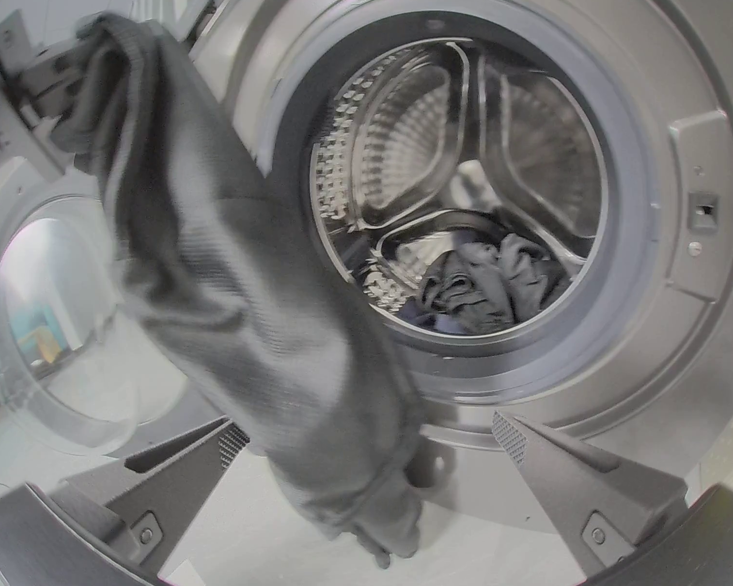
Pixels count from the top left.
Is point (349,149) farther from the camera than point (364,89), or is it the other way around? point (349,149)
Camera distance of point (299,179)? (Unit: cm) 26.3cm
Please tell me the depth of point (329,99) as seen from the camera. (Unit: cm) 20.5cm
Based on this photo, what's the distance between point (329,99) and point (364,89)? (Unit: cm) 25.1cm
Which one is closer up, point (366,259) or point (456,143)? point (456,143)
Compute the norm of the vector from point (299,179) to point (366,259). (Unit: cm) 28.0cm
